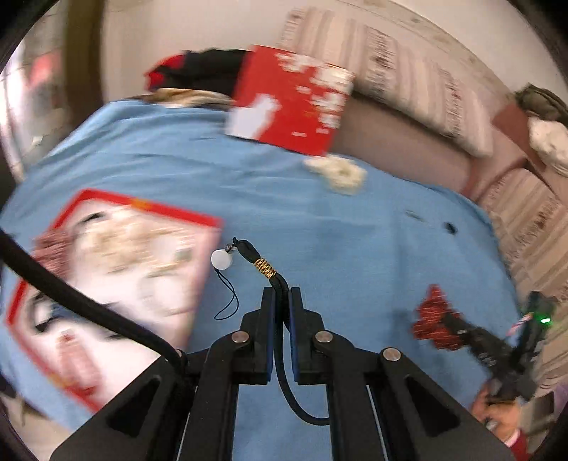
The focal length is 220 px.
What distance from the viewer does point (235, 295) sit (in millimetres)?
240

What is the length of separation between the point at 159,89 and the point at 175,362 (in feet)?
2.448

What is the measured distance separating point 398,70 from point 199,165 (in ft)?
1.839

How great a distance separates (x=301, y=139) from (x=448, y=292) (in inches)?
17.53

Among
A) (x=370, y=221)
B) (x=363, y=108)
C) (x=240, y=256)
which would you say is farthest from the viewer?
(x=363, y=108)

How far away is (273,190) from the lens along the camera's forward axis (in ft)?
1.207

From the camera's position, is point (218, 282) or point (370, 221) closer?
point (218, 282)

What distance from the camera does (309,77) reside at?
14.91 inches

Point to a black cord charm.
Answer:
(265, 266)

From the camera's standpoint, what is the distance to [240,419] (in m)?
0.152

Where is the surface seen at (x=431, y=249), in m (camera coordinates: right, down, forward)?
(0.310, 0.024, 0.378)

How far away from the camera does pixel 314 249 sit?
0.308 meters

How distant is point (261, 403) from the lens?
0.554 ft

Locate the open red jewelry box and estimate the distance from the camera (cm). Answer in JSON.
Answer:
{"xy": [114, 277], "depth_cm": 20.1}

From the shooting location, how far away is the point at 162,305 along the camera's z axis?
0.665 ft

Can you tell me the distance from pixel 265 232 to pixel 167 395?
0.872 ft

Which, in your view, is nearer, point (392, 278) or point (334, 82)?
point (392, 278)

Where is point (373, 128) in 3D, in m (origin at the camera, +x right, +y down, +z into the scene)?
(0.249, -0.297, 0.505)

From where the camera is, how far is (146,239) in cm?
24.5
